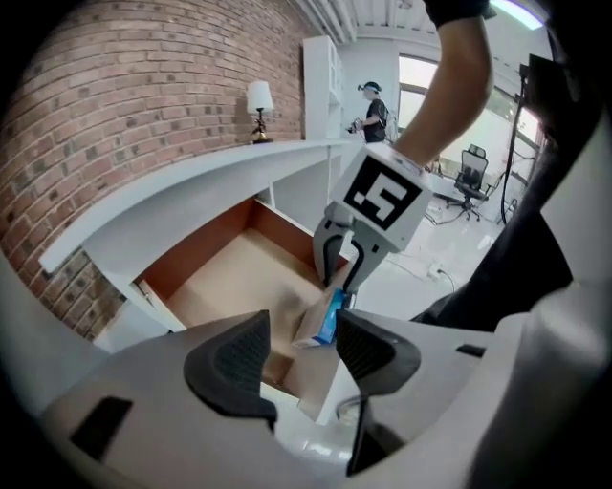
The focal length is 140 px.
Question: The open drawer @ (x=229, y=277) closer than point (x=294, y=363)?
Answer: Nope

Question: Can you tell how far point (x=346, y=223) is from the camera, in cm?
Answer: That's 17.3 centimeters.

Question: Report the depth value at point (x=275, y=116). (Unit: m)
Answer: About 0.868 meters from the camera.

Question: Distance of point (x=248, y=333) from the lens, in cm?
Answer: It's roughly 6.7 centimeters from the lens.

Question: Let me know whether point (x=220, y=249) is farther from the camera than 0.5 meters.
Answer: Nope

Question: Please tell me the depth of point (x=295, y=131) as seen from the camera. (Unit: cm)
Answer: Estimated at 114.7 centimeters.

